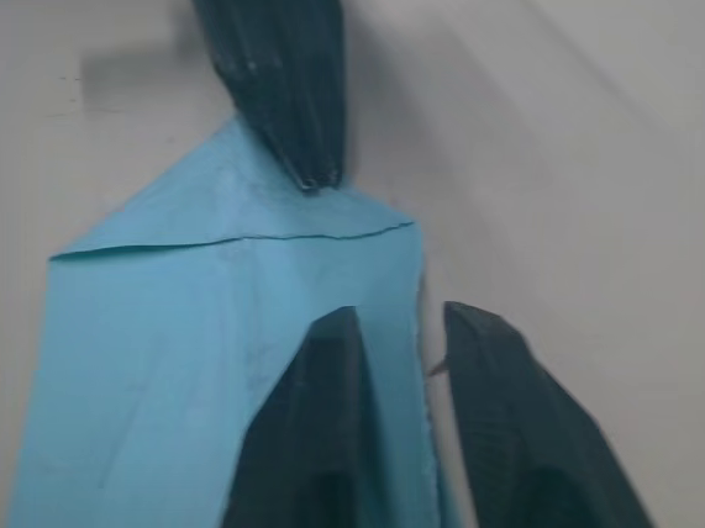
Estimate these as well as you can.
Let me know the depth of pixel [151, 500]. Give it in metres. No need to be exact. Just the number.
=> 0.09
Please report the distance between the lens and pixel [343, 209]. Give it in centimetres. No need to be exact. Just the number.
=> 12
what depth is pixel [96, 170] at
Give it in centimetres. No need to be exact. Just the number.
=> 13
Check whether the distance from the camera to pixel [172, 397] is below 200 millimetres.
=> yes
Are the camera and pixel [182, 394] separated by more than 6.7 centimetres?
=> yes
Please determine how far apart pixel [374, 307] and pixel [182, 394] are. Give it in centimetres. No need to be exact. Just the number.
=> 4
